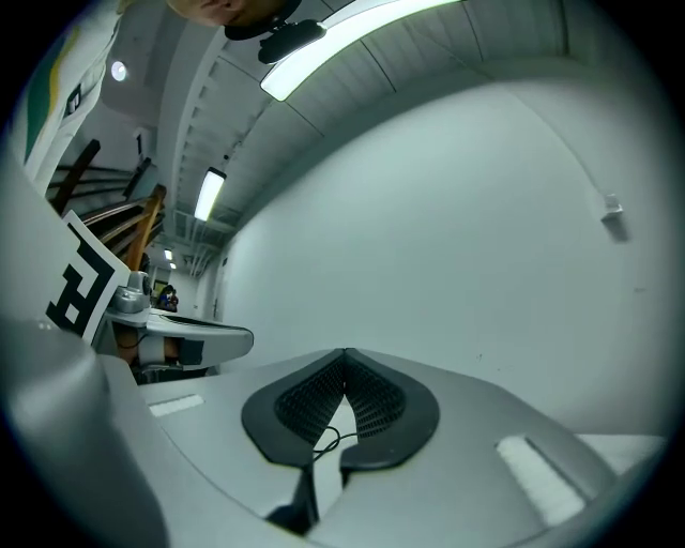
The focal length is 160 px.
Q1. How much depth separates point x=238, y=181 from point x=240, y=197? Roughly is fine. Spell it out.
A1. one foot

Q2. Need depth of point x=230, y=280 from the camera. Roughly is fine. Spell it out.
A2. six feet

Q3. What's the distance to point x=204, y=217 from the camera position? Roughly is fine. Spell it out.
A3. six feet

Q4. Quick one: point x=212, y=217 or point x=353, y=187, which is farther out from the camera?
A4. point x=212, y=217

